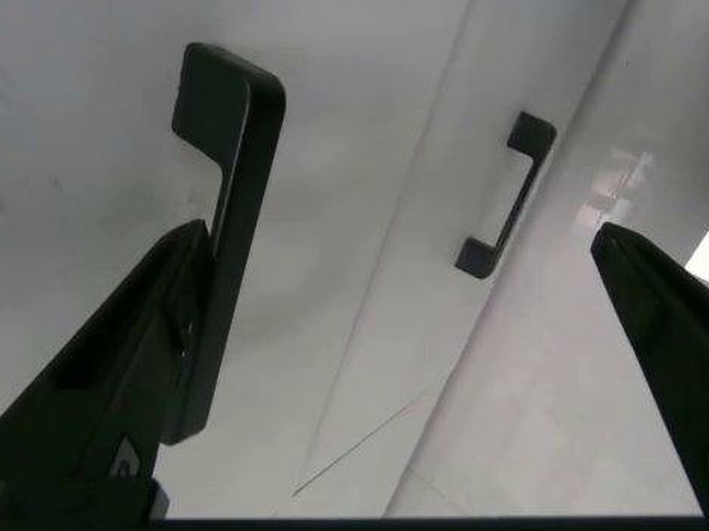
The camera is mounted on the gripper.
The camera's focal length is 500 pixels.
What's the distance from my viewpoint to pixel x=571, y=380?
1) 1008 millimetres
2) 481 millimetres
2)

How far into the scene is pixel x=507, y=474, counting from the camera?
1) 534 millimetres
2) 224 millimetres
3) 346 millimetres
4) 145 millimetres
1)

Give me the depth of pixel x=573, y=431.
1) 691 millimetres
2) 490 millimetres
2)

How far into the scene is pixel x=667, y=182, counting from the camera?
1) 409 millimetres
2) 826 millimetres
1)

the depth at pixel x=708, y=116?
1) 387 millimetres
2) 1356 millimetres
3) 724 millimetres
1)

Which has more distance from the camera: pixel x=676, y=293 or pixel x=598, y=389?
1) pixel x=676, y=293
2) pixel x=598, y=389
2)

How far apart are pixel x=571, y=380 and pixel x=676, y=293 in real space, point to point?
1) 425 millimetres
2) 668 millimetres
1)

